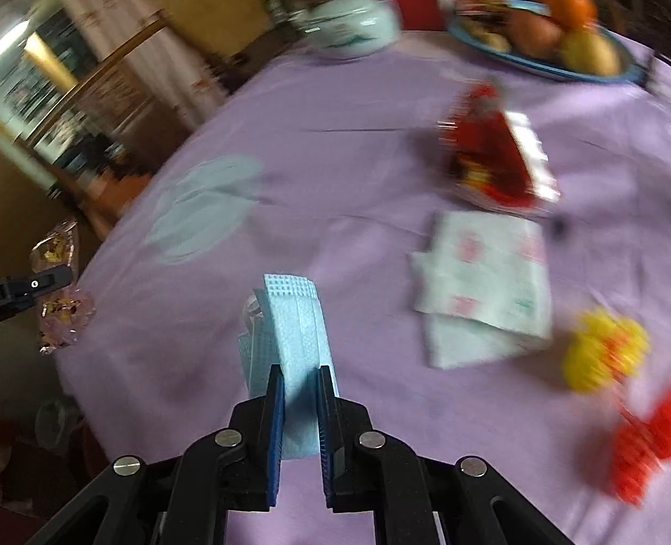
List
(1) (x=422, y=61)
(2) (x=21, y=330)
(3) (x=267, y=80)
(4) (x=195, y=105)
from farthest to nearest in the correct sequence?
(4) (x=195, y=105) > (2) (x=21, y=330) > (3) (x=267, y=80) > (1) (x=422, y=61)

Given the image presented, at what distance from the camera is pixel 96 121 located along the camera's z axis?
64.1 cm

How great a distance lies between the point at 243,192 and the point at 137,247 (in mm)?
153

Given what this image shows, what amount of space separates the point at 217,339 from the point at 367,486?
21.0 centimetres

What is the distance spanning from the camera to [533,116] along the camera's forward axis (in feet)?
0.866

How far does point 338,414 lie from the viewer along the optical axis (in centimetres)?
8.8

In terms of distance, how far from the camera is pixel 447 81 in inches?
13.23

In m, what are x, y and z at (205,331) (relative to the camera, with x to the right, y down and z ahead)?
(-0.107, 0.048, 0.255)

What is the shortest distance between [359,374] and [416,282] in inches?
2.90

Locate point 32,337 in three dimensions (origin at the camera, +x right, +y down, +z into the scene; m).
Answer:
(-1.289, 0.260, 0.939)

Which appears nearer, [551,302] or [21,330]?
[551,302]

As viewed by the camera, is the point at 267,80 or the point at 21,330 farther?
the point at 21,330

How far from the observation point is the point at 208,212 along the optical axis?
334 mm

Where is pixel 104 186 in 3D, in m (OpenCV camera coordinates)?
(-2.740, -1.096, 3.159)

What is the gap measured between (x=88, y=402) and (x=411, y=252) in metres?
0.342

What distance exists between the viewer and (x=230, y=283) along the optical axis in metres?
0.273

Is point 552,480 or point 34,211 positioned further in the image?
point 34,211

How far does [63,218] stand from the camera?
1246 millimetres

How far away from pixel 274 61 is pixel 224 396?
554mm

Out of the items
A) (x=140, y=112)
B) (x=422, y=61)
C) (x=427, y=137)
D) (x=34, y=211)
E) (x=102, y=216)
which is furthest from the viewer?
(x=34, y=211)

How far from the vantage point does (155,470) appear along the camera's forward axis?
0.061 meters

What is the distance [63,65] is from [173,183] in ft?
13.396

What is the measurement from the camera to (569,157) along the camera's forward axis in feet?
0.765
